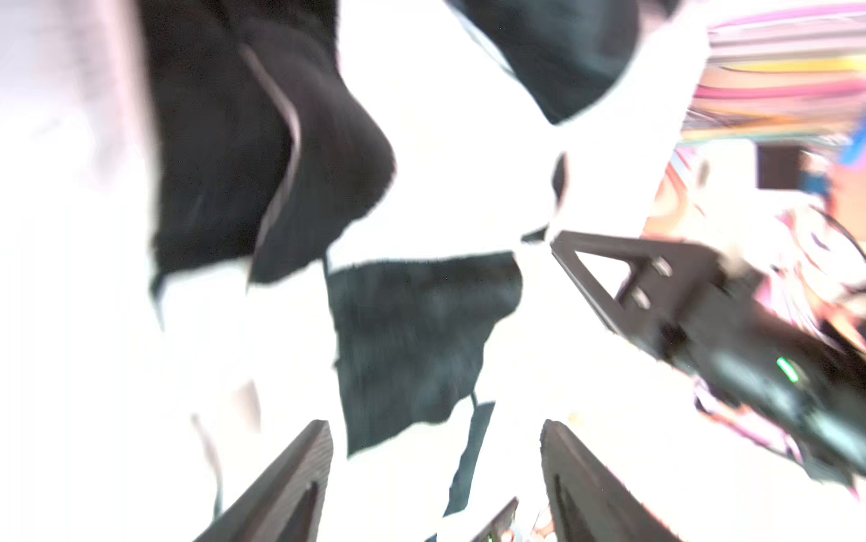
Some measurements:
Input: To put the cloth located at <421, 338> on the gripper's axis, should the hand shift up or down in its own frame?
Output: Down
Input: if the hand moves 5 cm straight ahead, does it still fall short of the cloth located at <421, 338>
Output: Yes
